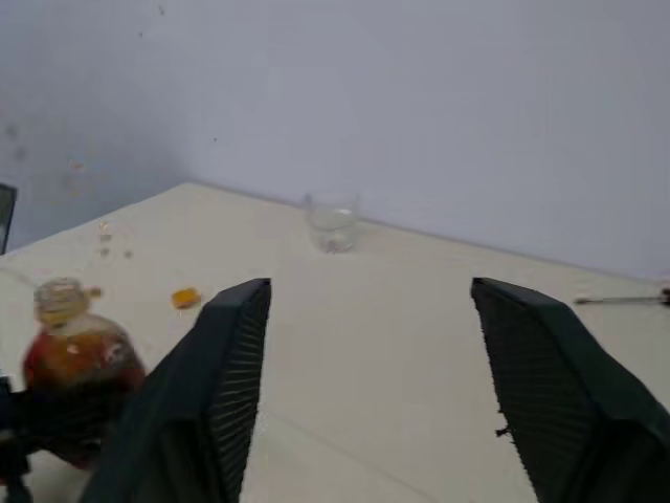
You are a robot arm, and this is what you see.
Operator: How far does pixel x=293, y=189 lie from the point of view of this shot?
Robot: Its depth is about 0.776 m.
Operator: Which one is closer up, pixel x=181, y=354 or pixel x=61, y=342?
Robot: Going with pixel x=181, y=354.
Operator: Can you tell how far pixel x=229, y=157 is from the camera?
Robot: About 0.826 m.
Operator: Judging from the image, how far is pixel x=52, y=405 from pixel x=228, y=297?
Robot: My estimate is 0.249 m.
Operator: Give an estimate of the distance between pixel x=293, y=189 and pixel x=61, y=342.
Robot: It comes to 0.552 m.
